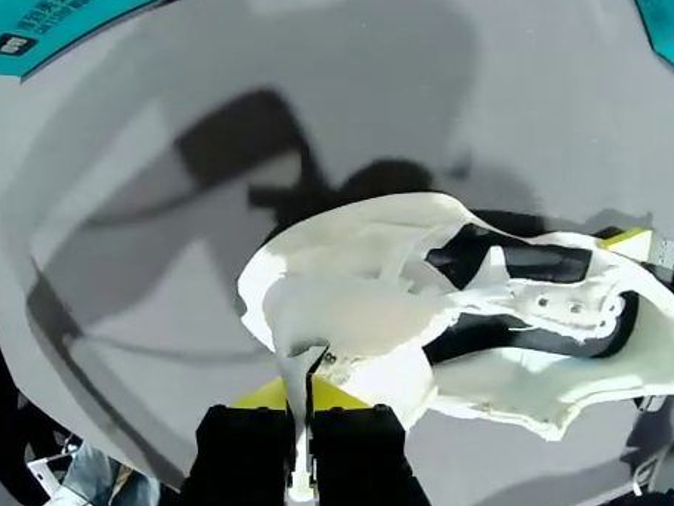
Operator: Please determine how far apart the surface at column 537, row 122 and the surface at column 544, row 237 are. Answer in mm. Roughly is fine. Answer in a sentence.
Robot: I get 81 millimetres.
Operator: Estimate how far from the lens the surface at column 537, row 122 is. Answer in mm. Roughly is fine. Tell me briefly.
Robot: About 173 millimetres.
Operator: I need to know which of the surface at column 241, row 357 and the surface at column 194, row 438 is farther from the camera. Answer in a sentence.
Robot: The surface at column 194, row 438 lies farther out.
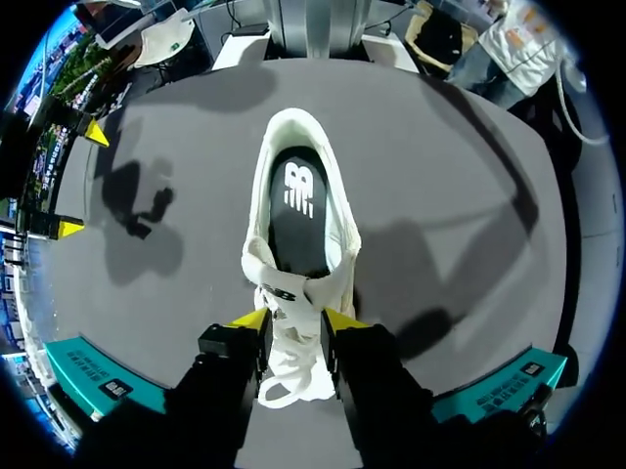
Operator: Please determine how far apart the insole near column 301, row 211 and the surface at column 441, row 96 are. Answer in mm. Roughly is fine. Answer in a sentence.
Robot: I get 381 millimetres.
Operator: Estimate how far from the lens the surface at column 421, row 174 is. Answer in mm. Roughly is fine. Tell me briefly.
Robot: About 258 millimetres.
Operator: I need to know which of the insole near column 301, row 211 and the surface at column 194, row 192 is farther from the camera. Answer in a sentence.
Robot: The surface at column 194, row 192 lies farther out.
